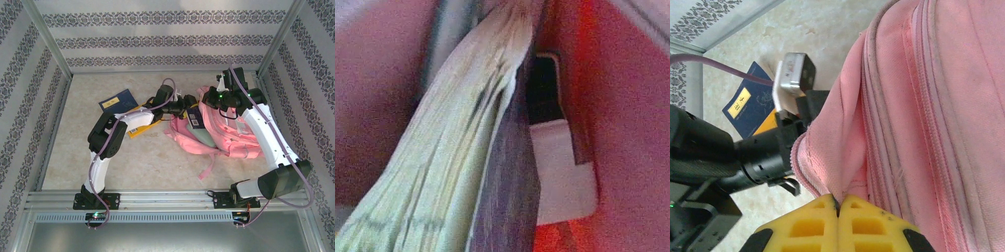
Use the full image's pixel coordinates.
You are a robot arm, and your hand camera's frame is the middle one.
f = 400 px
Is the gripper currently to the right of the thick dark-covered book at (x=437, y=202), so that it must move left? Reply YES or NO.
YES

